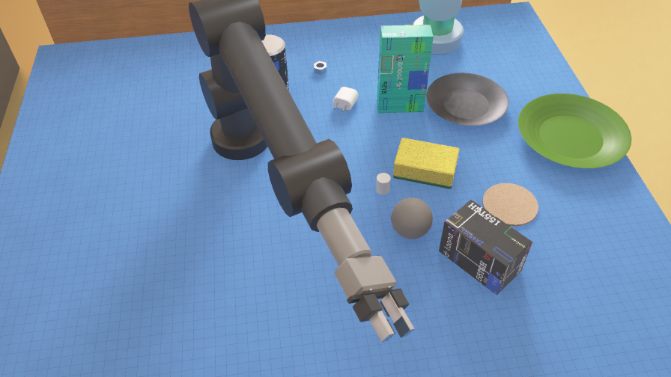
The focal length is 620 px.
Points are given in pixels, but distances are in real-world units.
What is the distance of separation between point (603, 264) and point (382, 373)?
0.398 metres

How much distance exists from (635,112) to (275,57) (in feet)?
4.913

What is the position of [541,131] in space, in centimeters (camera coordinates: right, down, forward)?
(39.0, -10.8, 116.7)

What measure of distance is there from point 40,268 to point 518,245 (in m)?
0.740

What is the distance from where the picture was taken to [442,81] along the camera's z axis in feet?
4.104

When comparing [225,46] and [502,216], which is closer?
[225,46]

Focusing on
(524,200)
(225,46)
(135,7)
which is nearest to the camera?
(225,46)

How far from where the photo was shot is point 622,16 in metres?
2.506

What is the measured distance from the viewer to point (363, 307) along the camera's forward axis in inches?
28.80

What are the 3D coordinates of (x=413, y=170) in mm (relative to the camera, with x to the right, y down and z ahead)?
(134, -32, 1068)

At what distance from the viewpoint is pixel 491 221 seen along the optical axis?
932 mm

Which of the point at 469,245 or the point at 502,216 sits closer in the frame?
the point at 469,245

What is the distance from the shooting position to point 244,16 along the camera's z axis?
901mm

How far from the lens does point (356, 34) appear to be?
1.389 meters

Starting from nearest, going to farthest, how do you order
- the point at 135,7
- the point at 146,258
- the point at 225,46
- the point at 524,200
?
the point at 225,46 → the point at 146,258 → the point at 524,200 → the point at 135,7

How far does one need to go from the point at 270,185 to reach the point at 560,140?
0.543 m

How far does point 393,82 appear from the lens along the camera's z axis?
3.791 ft

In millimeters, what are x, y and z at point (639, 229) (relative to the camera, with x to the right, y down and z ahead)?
(499, 67, 1015)

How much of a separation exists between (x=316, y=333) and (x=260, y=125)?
0.310 meters

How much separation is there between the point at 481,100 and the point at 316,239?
1.529 feet

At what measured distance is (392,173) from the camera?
110.4cm

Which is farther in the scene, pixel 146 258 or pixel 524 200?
pixel 524 200

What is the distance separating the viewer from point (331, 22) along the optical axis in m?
1.421
